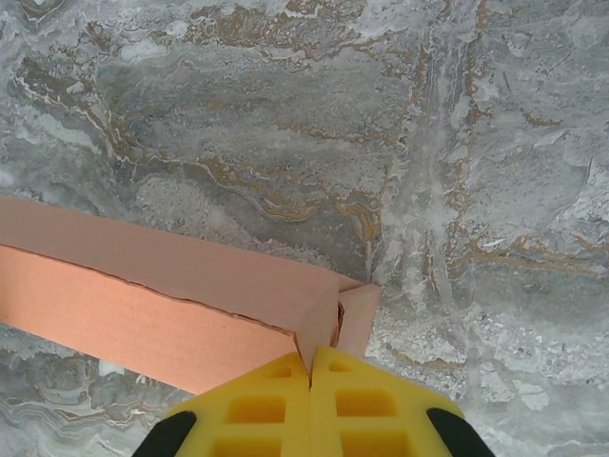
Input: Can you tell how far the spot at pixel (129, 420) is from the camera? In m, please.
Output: Around 0.246 metres.
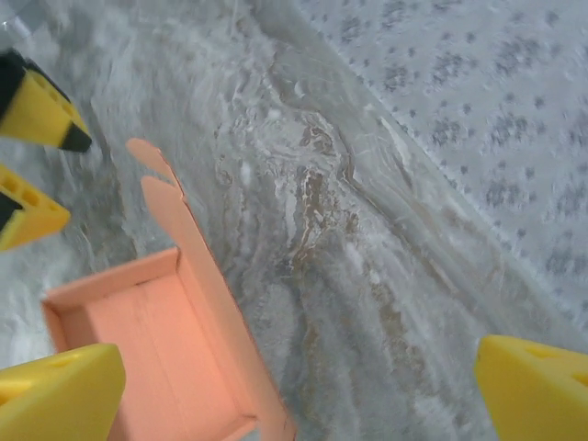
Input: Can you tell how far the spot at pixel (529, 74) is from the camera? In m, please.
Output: Around 0.410 metres.
